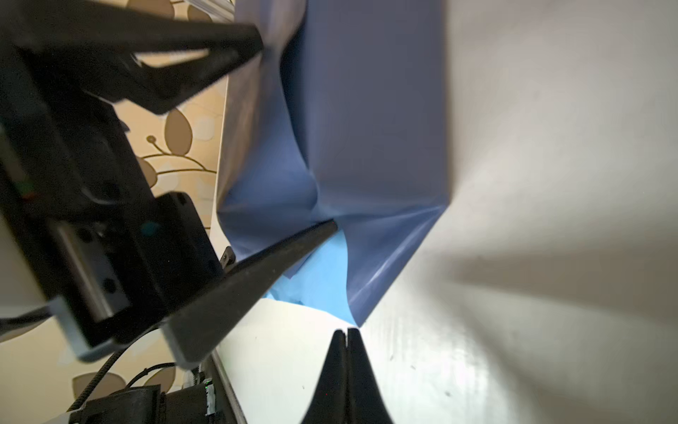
Depth-wise, of pixel (610, 54) and pixel (398, 377), the nearer is pixel (610, 54).
Depth-wise, of pixel (214, 337) and pixel (425, 374), the nearer is pixel (214, 337).
Depth-wise, of pixel (219, 46) and pixel (575, 18), the nearer is pixel (575, 18).
Going straight from pixel (425, 374) to pixel (219, 46) covers 7.4 inches.
Straight-line distance, pixel (587, 181) to pixel (214, 337): 5.5 inches.
Pixel (587, 181) sits 3.0 inches from the camera.
